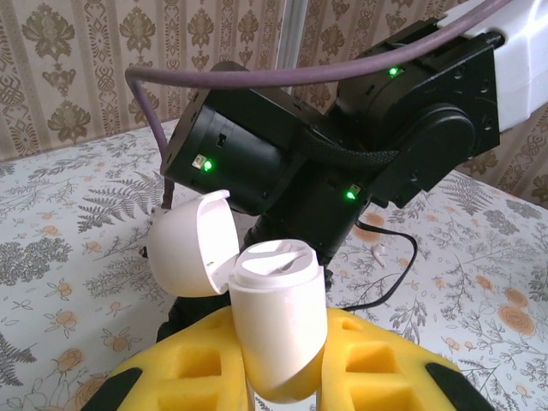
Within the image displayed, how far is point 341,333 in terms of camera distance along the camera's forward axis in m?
0.073

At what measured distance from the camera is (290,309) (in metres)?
0.064

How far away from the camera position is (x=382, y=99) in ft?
0.538

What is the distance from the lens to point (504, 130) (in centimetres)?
17.8

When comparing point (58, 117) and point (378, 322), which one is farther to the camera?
point (58, 117)

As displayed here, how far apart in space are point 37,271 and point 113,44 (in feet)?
1.323

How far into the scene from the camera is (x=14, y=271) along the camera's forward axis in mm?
336

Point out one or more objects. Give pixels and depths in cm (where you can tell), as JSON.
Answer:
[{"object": "charging case", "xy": [278, 308], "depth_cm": 6.3}, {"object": "small earbud", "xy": [377, 249], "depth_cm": 45.5}, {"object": "black cable", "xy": [415, 249]}]

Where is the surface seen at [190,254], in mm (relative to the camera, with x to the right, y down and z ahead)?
(-17, 9, 65)

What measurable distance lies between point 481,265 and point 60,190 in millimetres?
589

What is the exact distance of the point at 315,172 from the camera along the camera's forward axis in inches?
7.66

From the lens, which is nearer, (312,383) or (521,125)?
(312,383)

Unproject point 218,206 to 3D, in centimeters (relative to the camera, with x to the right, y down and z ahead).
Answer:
(-1.5, 0.0, 8.8)

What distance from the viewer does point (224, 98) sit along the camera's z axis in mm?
159

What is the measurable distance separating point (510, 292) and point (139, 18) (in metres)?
0.708

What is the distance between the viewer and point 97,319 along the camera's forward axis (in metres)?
0.310

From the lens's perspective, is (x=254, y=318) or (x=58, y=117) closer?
(x=254, y=318)

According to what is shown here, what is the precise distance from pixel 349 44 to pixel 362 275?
618 mm
